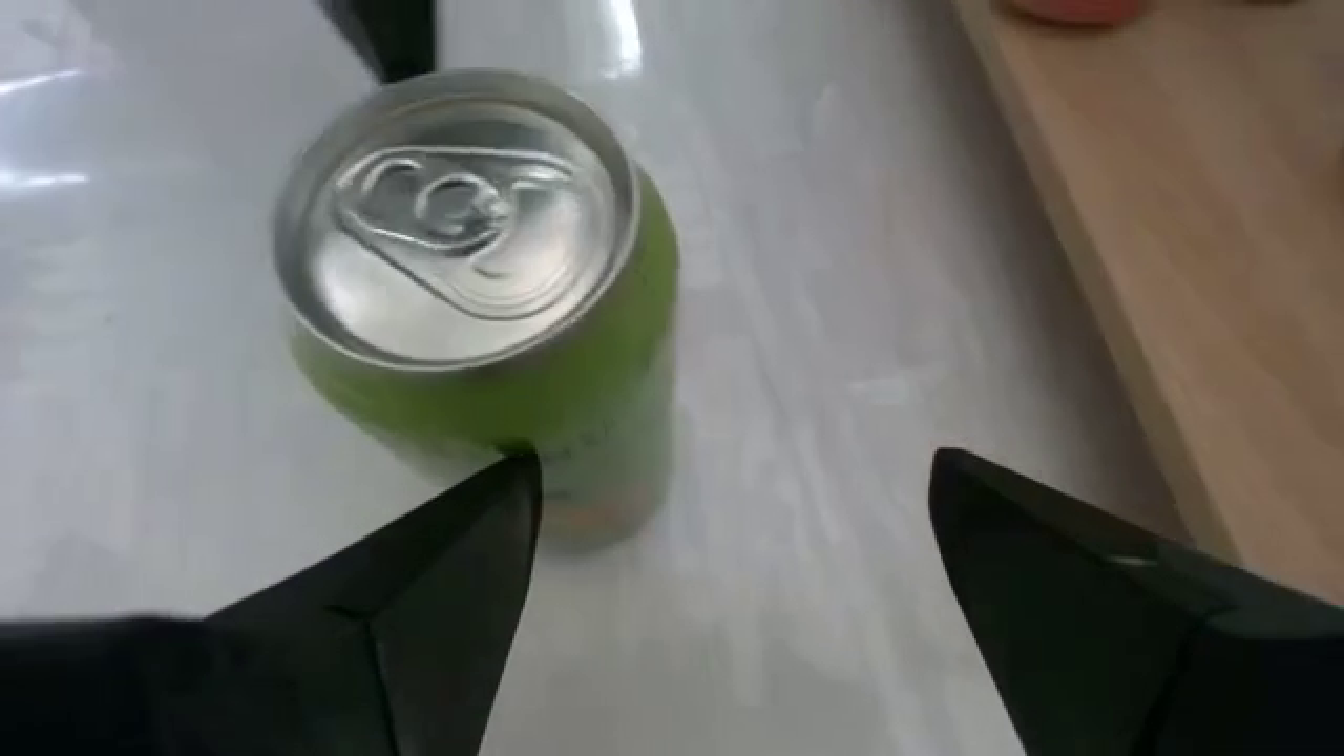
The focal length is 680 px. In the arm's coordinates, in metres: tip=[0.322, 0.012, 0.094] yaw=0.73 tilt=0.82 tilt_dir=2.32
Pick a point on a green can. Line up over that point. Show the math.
Green can: pixel (477, 240)
Spot straight below the gripper: (713, 593)
Gap right in the picture ≈ -0.039 m
Gap up in the picture ≈ 0.032 m
Picture right, in the arm's axes = (cos(yaw), sin(yaw)) = (cos(0.73), sin(0.73)) = (0.745, 0.667)
Picture up, in the arm's axes = (-sin(yaw), cos(yaw)) = (-0.667, 0.745)
Move = gap right × picture right + gap up × picture up = -0.039 × (0.745, 0.667) + 0.032 × (-0.667, 0.745) = (-0.050, -0.002) m
New position = tip + move = (0.322, 0.012) + (-0.050, -0.002) = (0.272, 0.010) m
Distance to move = √((-0.050)² + (-0.002)²) = 0.050 m
Lined up already (within 0.02 m)? 0.050 ≥ 0.02, so no
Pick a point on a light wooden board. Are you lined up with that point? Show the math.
Light wooden board: pixel (1179, 108)
Spot straight below the gripper: (713, 593)
Gap right in the picture ≈ 0.152 m
Gap up in the picture ≈ 0.139 m
Picture right, in the arm's axes = (cos(yaw), sin(yaw)) = (cos(0.73), sin(0.73)) = (0.745, 0.667)
Picture up, in the arm's axes = (-sin(yaw), cos(yaw)) = (-0.667, 0.745)
Move = gap right × picture right + gap up × picture up = 0.152 × (0.745, 0.667) + 0.139 × (-0.667, 0.745) = (0.021, 0.205) m
New position = tip + move = (0.322, 0.012) + (0.021, 0.205) = (0.343, 0.217) m
Distance to move = √(0.021² + 0.205²) = 0.206 m
Lined up (within 0.02 m)? 0.206 ≥ 0.02, so no
